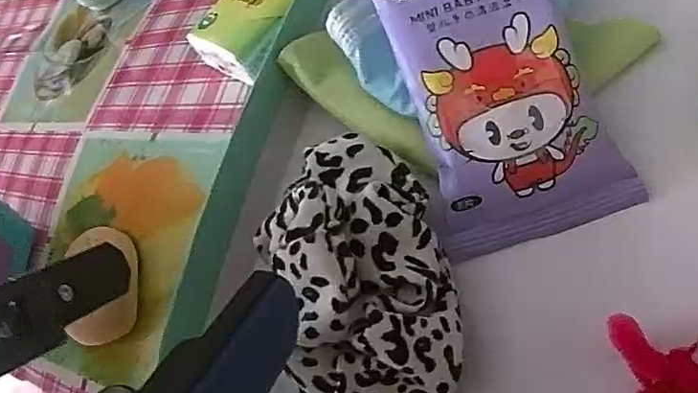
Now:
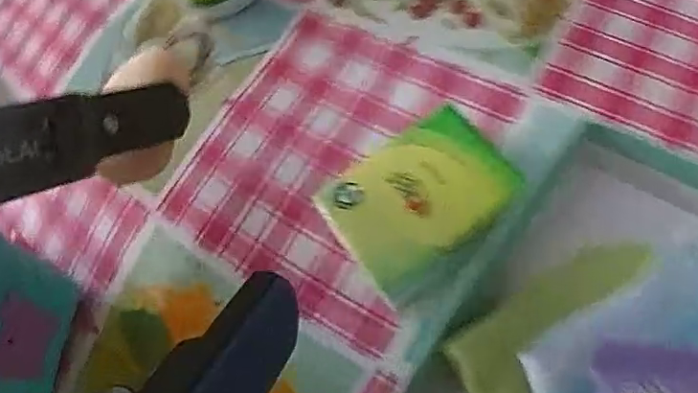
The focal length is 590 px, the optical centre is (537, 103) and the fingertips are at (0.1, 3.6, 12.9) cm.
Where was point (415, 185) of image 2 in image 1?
out of view
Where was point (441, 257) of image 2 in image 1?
[275, 22]
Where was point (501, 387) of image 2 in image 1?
[329, 72]
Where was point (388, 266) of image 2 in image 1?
[237, 43]
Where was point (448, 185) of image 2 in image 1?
out of view
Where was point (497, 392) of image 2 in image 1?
[326, 76]
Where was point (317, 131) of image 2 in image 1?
[192, 24]
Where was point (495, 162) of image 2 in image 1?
out of view
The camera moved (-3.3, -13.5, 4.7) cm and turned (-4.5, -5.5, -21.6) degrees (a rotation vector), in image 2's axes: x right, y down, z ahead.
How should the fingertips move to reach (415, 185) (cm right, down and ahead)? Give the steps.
Same point in image 1: out of view, so can't triangulate
Depth by eye ~ 19.6 cm
Right of the camera ~ -4.2 cm
Down from the camera ~ 2.8 cm
From the fingertips = (right, down, depth) - fingertips = (-4.2, 2.8, 19.6) - (0.1, 3.6, 12.9) = (-4.3, -0.8, 6.7) cm
Between the fingers? no
